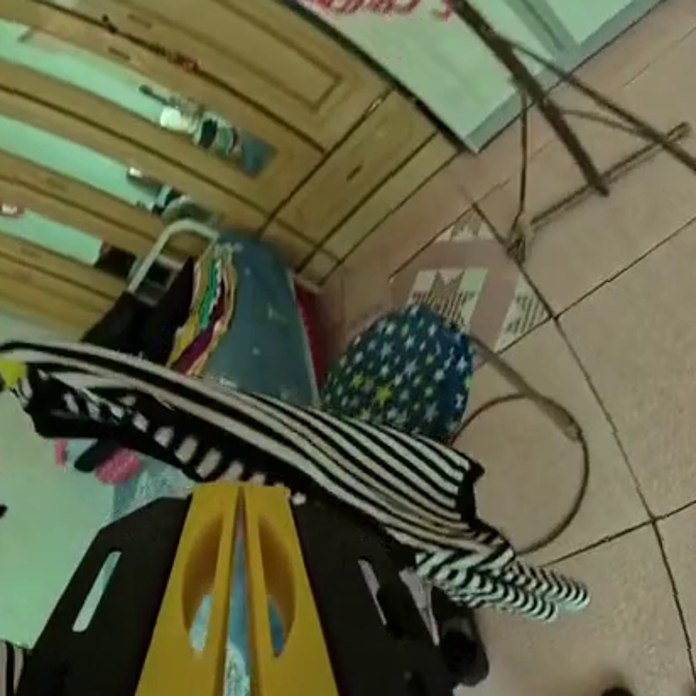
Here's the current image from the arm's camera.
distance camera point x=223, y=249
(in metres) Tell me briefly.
Looking through the camera, point x=223, y=249 is about 1.49 meters away.

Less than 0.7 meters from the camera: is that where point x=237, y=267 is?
no

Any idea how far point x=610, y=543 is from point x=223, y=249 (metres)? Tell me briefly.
Taking depth into account, point x=610, y=543 and point x=223, y=249 are 1.30 meters apart.

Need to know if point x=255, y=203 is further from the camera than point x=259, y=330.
yes

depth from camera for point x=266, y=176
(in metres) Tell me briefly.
Measured from the camera, point x=266, y=176 is 1.55 meters away.

